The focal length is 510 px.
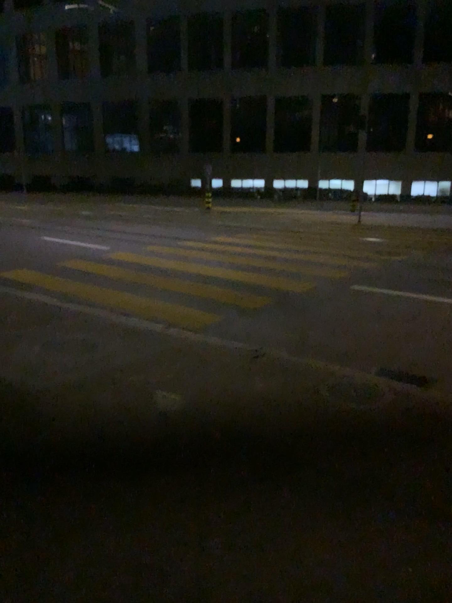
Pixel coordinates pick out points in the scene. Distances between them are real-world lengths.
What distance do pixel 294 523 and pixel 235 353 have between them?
2283 mm

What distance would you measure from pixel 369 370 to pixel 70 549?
2.72m

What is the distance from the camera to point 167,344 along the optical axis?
4664 millimetres

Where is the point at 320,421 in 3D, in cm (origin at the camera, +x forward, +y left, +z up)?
(316, -59, -79)

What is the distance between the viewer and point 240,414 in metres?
3.29

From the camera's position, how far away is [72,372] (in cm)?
400

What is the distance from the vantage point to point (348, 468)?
2625 millimetres

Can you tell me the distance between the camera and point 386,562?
6.50 ft

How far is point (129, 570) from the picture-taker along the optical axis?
1.95 meters

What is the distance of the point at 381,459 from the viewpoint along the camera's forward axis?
271 centimetres

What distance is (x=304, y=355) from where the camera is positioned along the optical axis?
14.5 ft

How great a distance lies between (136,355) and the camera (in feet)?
14.3

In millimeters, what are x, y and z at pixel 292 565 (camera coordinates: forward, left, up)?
(1977, -261, -1056)

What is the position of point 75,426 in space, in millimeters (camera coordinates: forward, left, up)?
(3123, 924, -811)

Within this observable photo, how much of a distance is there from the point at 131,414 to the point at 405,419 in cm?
173
